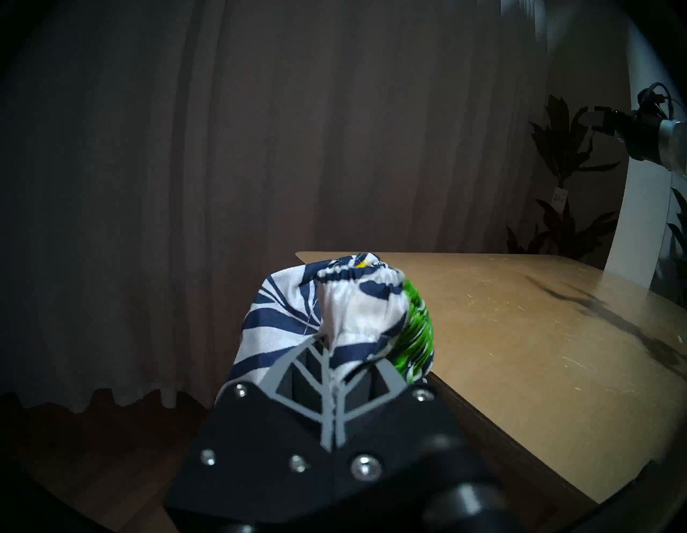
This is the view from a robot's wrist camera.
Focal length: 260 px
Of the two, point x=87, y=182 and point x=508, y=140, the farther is point x=508, y=140.
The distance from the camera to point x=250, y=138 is 78.0 centimetres.
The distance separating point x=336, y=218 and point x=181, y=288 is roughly 60.9 centimetres.
